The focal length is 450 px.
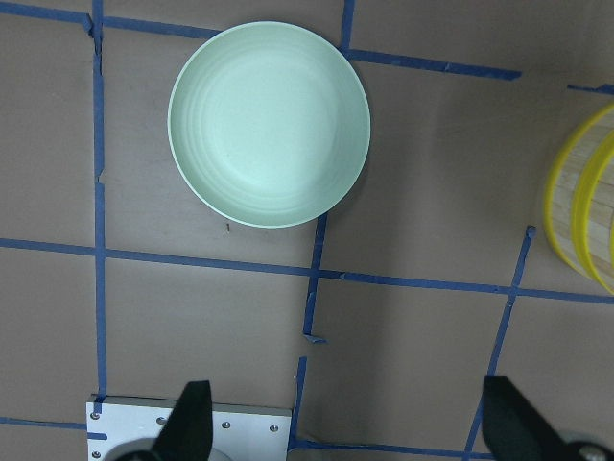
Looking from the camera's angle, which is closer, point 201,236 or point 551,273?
point 201,236

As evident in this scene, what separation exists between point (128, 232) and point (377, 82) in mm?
313

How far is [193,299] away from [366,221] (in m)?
0.221

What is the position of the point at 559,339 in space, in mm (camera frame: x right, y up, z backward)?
(310, -138, -567)

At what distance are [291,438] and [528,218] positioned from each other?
0.403 meters

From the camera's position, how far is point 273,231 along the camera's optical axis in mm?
503

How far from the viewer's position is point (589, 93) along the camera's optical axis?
46.7 centimetres

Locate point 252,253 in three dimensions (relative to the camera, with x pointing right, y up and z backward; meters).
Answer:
(-0.071, -0.026, -0.510)

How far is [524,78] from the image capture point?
0.458 m

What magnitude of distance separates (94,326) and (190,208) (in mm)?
190

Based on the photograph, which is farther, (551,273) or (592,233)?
(551,273)

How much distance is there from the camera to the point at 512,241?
51.9 cm

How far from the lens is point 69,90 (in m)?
0.443

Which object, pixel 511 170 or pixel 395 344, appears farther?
pixel 395 344

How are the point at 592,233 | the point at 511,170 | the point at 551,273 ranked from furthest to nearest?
1. the point at 551,273
2. the point at 511,170
3. the point at 592,233

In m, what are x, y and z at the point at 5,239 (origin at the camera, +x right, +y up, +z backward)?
(-0.341, -0.010, -0.491)

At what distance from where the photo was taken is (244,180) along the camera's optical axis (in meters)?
0.474

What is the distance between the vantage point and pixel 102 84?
44.3cm

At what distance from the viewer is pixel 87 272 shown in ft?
1.664

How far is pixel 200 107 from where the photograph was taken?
0.447 metres

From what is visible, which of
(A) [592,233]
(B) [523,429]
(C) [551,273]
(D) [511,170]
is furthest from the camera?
(C) [551,273]

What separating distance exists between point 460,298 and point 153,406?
0.401 metres

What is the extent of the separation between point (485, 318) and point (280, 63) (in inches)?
15.04
